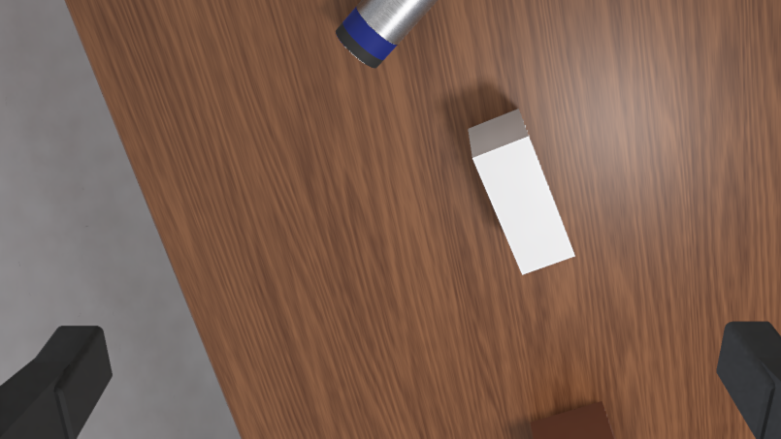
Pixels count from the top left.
remaining gripper advance to pixel (462, 212) - 273 mm
the block located at (519, 192) depth along approach from the fingertips - 232 mm
gap fingertips the battery located at (388, 15) - 246 mm
the block located at (519, 192) left-right relation to gripper - right
